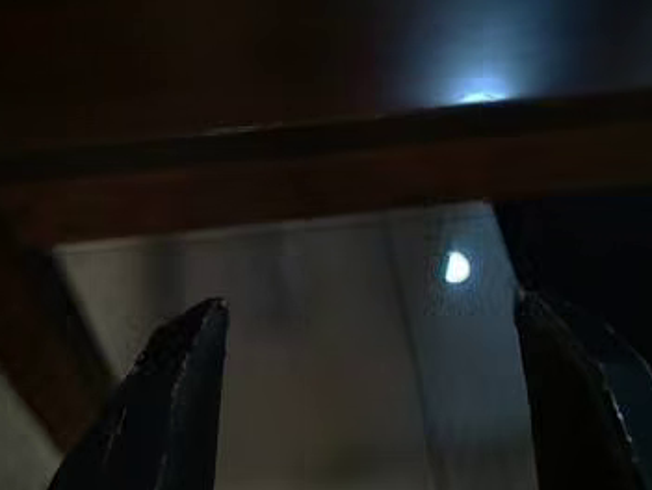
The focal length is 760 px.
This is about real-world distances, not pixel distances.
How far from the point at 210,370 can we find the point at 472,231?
102.1 cm

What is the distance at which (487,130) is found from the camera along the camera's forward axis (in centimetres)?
27.2

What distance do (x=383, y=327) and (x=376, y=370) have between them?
0.06 m

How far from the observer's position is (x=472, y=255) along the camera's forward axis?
3.508 feet

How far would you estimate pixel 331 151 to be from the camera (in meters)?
0.27

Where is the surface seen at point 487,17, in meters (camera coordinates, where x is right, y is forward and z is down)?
(0.062, 0.292, -0.088)

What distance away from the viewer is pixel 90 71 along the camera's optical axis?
279 mm

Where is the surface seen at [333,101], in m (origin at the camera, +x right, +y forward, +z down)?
(0.002, 0.267, -0.051)

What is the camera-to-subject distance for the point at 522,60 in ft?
0.91

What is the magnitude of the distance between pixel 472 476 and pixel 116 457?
86.4cm

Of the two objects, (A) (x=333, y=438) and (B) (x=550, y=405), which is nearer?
(B) (x=550, y=405)

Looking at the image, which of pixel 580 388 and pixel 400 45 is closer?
pixel 580 388

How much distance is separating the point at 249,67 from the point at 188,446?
213mm

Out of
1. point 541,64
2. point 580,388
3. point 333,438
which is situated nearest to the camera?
point 580,388

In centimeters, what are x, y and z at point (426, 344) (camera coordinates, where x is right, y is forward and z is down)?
(12.8, 98.4, 12.7)

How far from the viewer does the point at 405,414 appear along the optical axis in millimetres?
930

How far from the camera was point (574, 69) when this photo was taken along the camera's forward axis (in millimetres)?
273

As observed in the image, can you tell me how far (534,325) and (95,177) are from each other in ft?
0.67

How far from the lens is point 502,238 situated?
1.10 meters

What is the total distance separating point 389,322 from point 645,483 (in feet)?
3.08

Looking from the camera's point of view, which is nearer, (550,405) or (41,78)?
(550,405)

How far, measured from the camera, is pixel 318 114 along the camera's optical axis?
0.863 feet

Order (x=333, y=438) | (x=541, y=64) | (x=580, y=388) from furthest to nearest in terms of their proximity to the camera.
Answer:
(x=333, y=438) → (x=541, y=64) → (x=580, y=388)
